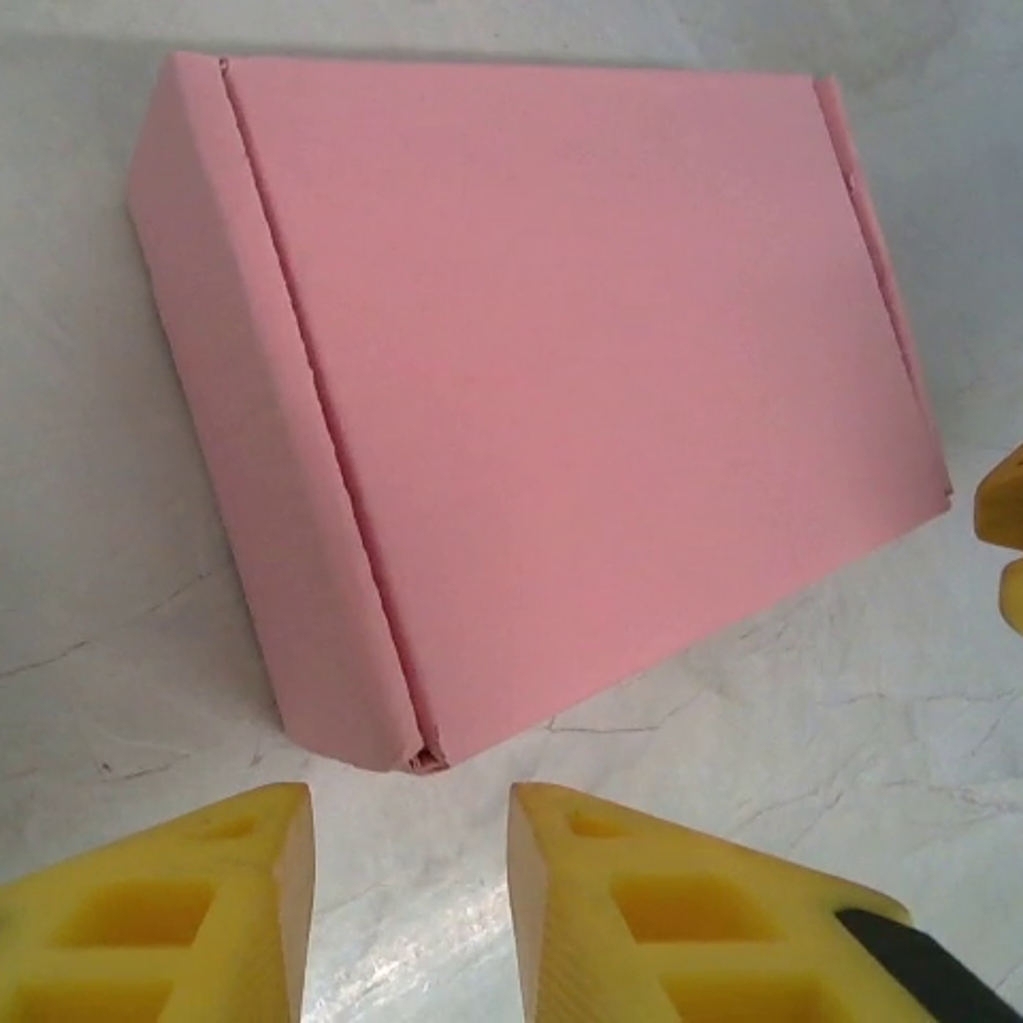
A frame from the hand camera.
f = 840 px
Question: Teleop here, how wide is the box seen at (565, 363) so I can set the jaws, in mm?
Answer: 99 millimetres

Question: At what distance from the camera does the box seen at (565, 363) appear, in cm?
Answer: 13.2 centimetres

